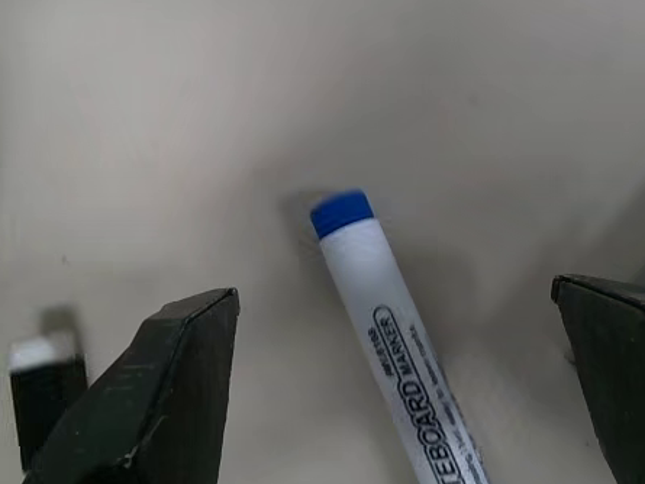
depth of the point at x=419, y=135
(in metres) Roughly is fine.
0.12 m or so.

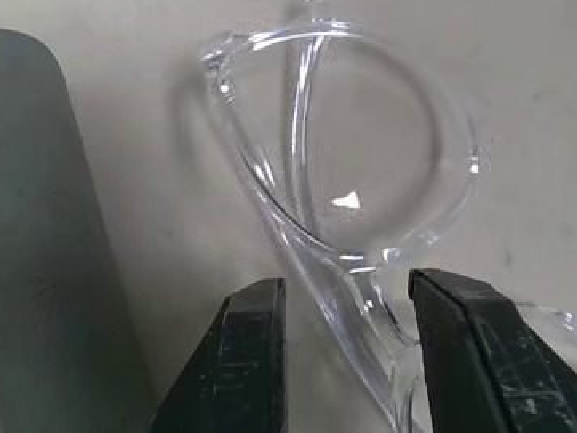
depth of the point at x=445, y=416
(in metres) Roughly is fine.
0.08 m or so.

